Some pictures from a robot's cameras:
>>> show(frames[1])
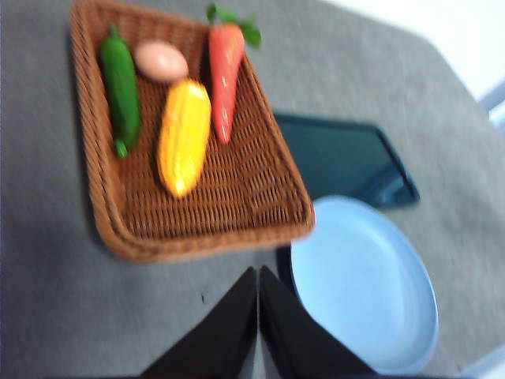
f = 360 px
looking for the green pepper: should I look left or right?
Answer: left
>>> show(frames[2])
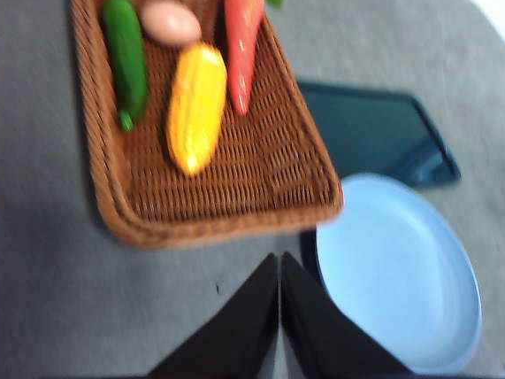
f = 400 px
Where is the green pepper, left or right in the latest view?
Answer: left
